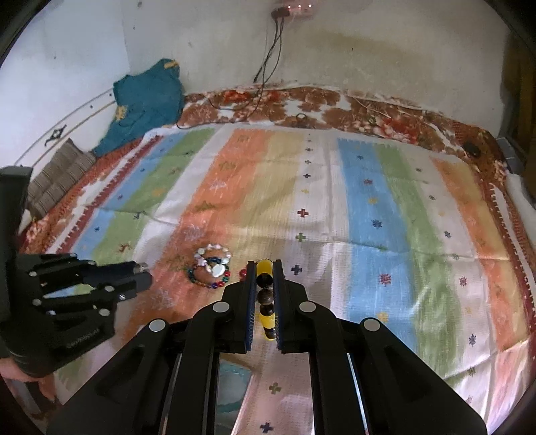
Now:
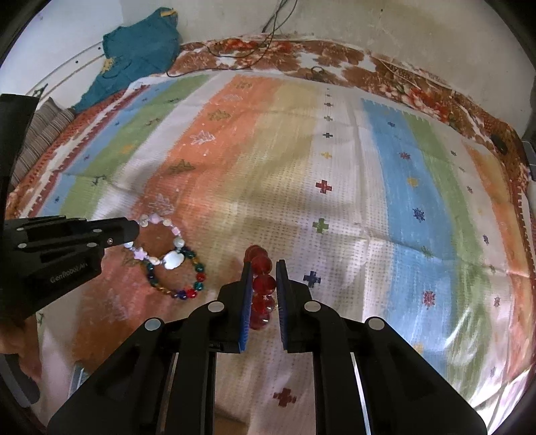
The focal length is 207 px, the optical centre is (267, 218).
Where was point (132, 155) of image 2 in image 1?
[165, 197]
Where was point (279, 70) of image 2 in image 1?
[270, 120]
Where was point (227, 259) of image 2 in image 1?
[243, 262]
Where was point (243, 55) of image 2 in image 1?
[239, 107]
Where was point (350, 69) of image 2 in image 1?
[328, 111]
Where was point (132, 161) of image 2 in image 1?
[166, 202]
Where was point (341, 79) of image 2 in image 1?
[321, 122]
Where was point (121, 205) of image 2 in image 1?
[162, 232]
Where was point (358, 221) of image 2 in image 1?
[326, 232]
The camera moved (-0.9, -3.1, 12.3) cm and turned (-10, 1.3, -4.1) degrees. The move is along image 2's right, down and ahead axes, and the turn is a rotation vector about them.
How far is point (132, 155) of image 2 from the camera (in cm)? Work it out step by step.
Match in image 1: (165, 197)
Lens distortion: too large to triangulate
Depth ≈ 27.6 cm
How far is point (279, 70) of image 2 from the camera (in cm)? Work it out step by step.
Match in image 1: (270, 120)
Lens distortion: too large to triangulate
Depth ≈ 46.6 cm
